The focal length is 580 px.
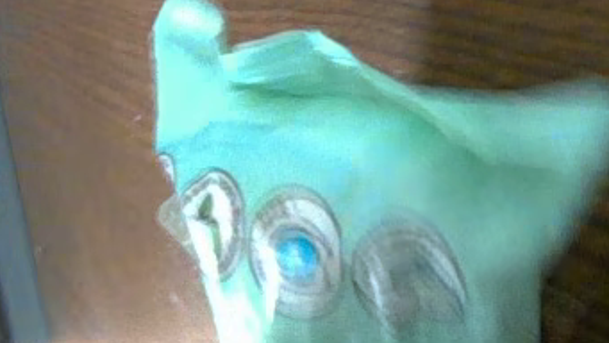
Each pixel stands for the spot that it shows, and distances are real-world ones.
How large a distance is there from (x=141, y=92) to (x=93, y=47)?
0.053 metres

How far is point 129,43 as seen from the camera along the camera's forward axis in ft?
0.753

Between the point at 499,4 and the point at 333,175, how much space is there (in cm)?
4.0

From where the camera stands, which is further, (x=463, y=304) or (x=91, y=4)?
(x=91, y=4)

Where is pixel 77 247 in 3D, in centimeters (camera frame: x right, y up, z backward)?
(-13.2, -4.6, -36.8)

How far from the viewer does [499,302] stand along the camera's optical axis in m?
0.076

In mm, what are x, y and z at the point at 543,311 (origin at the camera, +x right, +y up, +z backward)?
(40, -24, -91)

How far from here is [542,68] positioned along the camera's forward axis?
0.276 ft

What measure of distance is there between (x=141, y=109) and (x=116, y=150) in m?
0.042

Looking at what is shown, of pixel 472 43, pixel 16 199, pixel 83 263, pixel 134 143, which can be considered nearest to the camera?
pixel 472 43

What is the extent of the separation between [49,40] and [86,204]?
8.5 centimetres

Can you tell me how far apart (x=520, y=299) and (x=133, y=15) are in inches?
7.20

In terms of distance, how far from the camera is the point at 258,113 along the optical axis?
8.7cm

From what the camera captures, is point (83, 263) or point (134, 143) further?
point (83, 263)

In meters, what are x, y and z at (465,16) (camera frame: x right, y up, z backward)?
(0.027, 0.026, -0.095)

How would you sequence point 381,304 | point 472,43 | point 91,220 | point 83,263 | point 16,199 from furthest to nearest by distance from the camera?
point 16,199 > point 83,263 > point 91,220 > point 472,43 > point 381,304

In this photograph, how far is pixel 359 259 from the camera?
0.240 ft

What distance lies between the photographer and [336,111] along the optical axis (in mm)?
82

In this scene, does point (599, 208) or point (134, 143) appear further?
point (134, 143)

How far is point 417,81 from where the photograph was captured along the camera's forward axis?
0.108m

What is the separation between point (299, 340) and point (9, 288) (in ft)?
1.637

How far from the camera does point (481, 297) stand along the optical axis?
0.075 meters

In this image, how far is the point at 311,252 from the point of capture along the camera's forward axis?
0.075 meters
